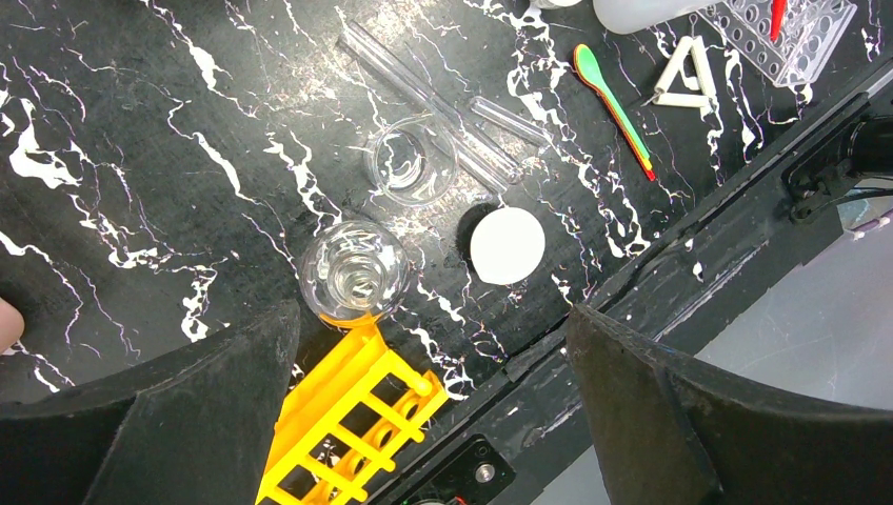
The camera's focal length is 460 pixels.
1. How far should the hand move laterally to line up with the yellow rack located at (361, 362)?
53mm left.
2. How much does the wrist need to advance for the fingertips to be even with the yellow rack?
About 69mm.
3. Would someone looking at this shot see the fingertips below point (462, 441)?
No.
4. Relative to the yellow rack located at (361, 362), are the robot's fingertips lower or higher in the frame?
Higher.
